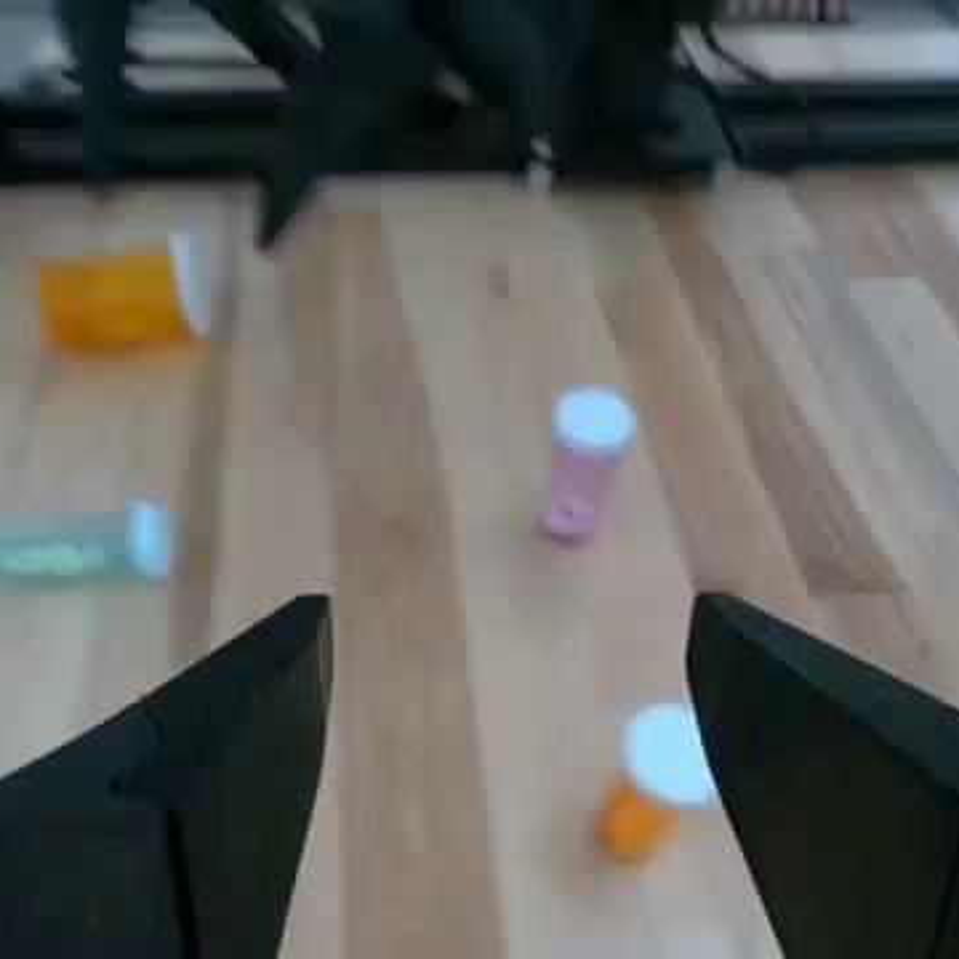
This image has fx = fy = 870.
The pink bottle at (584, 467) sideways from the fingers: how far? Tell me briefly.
I'd say 41 mm to the right.
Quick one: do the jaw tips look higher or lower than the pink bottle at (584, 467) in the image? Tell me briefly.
The jaw tips are lower in the image.
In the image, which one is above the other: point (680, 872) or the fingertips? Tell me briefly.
In the image, the fingertips are above point (680, 872).
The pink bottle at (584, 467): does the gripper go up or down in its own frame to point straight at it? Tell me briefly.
Go down.
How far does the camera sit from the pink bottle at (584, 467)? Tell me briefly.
I'd estimate 298 mm.
